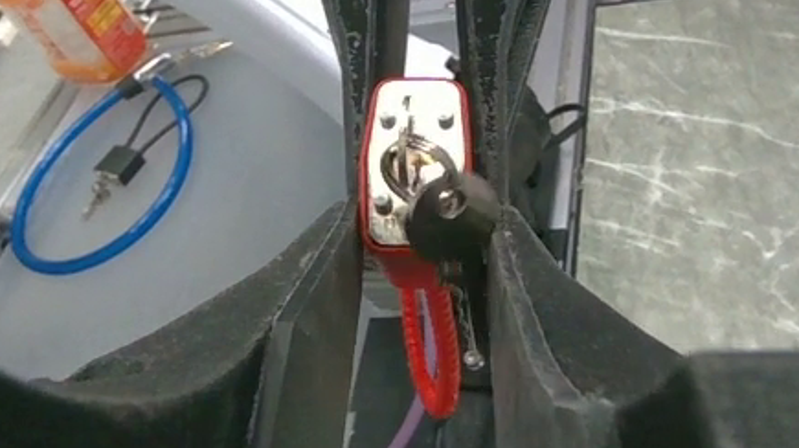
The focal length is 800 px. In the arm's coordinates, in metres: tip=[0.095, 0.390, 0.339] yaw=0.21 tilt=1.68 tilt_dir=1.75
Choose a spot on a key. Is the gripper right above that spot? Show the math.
Key: pixel (458, 212)
Spot straight below the gripper: (422, 221)
Error right in the image ≈ 0.011 m
Error up in the image ≈ -0.014 m
Image right, in the arm's axes = (cos(yaw), sin(yaw)) = (cos(0.21), sin(0.21)) = (0.978, 0.208)
Image up, in the arm's axes = (-sin(yaw), cos(yaw)) = (-0.208, 0.978)
Move = error right · image right + error up · image up = 0.011 · (0.978, 0.208) + (-0.014) · (-0.208, 0.978) = (0.014, -0.011) m
Target = tip + move = (0.095, 0.390) + (0.014, -0.011) = (0.109, 0.379) m
Length of the move = √(0.014² + (-0.011)²) = 0.018 m
Lined up (within 0.02 m)? 0.018 < 0.02, so yes
